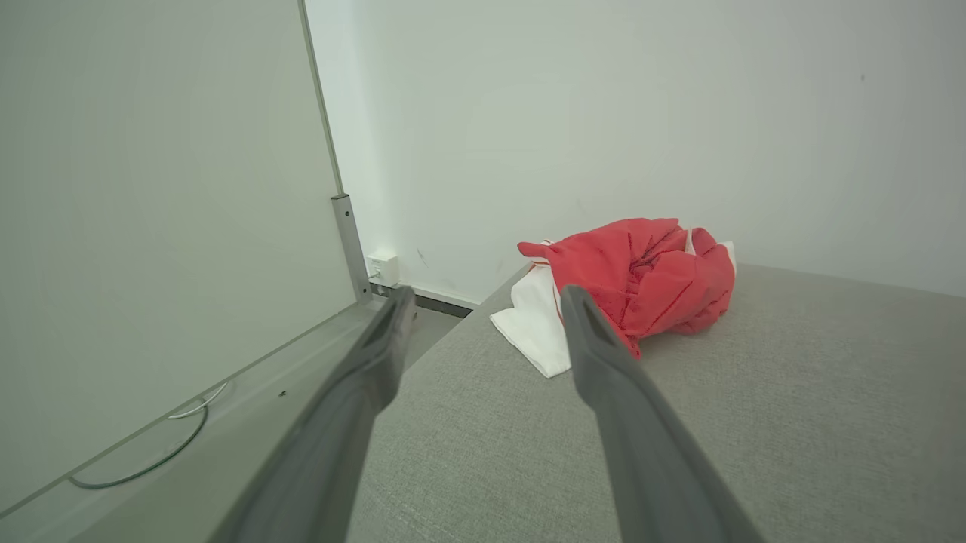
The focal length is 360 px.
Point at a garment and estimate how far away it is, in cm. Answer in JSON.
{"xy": [652, 268], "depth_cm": 32.4}
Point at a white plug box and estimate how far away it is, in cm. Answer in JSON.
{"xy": [380, 261], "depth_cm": 108.6}
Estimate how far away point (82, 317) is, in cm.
55.6
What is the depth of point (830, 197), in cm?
55.1
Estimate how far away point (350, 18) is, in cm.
87.7
